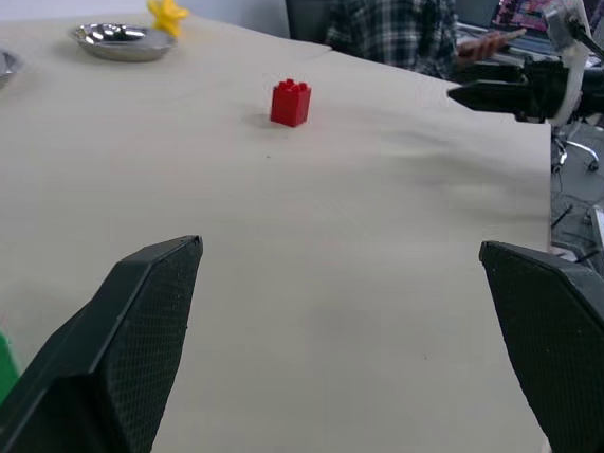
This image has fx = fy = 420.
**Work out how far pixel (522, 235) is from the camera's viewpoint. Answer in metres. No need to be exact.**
Around 0.33 m

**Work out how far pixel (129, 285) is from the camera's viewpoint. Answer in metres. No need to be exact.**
Around 0.07 m

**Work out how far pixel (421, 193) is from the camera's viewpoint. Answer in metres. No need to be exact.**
Around 0.37 m

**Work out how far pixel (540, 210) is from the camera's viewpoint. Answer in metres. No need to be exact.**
Around 0.36 m

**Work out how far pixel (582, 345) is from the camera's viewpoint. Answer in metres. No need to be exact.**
Around 0.06 m

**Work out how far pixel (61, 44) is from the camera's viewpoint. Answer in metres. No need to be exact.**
Around 0.62 m

